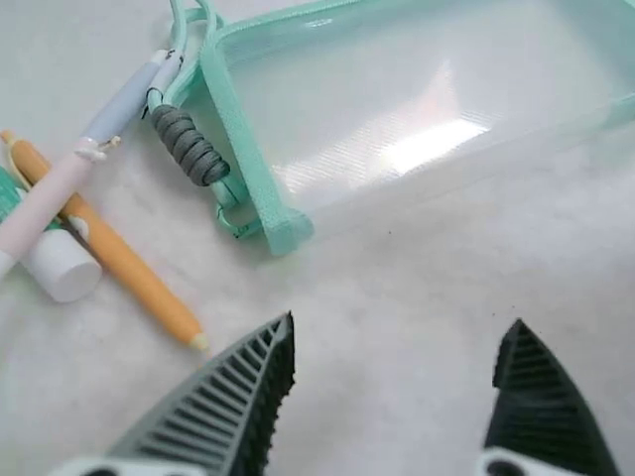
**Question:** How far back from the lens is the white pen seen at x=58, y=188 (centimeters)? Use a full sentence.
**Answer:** In camera coordinates, the white pen seen at x=58, y=188 has a depth of 17.5 cm.

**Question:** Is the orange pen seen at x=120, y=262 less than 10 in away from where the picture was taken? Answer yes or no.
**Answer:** yes

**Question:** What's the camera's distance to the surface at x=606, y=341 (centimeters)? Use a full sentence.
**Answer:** The surface at x=606, y=341 is at a depth of 16.6 cm.

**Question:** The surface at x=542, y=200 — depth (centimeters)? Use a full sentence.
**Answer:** The distance from the camera to the surface at x=542, y=200 is 19.4 cm.

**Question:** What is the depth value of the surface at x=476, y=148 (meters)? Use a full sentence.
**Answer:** In camera coordinates, the surface at x=476, y=148 has a depth of 0.207 m.

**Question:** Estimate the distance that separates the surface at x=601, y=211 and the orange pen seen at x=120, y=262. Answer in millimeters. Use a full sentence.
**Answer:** The segment joining the surface at x=601, y=211 and the orange pen seen at x=120, y=262 has a length of 200 mm.

